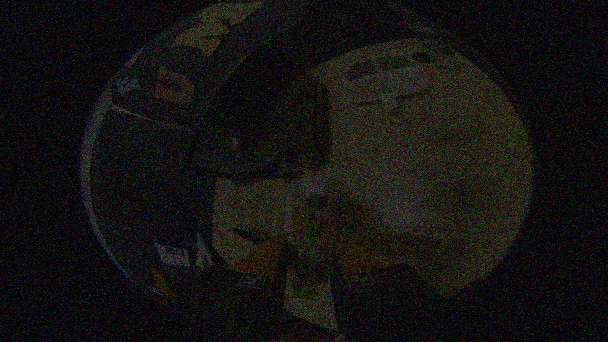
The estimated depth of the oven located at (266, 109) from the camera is 167 mm.
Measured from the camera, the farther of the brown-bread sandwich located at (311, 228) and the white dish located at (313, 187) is the white dish.
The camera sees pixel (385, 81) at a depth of 191 mm.
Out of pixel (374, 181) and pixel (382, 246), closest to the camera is pixel (382, 246).
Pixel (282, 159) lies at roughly 208 mm from the camera.
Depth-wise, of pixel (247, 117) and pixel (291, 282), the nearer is pixel (291, 282).
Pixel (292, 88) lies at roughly 207 mm from the camera.
